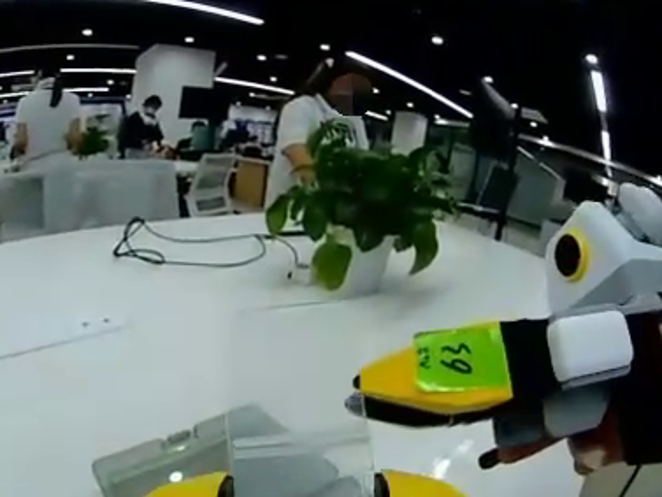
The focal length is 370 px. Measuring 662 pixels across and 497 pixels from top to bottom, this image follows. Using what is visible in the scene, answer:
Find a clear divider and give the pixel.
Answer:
(301, 490)

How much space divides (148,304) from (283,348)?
0.239m

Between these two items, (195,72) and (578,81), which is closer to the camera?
(578,81)

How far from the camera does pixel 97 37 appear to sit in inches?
147.59

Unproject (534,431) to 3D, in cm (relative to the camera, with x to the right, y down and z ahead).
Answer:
(8.0, 6.5, 11.3)

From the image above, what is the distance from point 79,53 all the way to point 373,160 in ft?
19.808

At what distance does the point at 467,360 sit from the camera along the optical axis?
107mm

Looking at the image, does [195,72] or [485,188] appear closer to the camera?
[485,188]

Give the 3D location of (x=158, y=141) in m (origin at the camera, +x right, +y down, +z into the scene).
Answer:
(-1.796, -1.216, 3.573)

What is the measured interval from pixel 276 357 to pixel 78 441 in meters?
0.269

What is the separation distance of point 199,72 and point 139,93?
94.7cm

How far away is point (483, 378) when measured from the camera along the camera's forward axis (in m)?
0.102

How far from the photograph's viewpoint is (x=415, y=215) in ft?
2.060

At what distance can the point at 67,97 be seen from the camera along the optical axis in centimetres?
168.0

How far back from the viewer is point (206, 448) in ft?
0.849

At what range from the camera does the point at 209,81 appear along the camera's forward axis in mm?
5044

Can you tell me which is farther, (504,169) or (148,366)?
(504,169)

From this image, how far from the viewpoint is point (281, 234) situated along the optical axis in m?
1.048
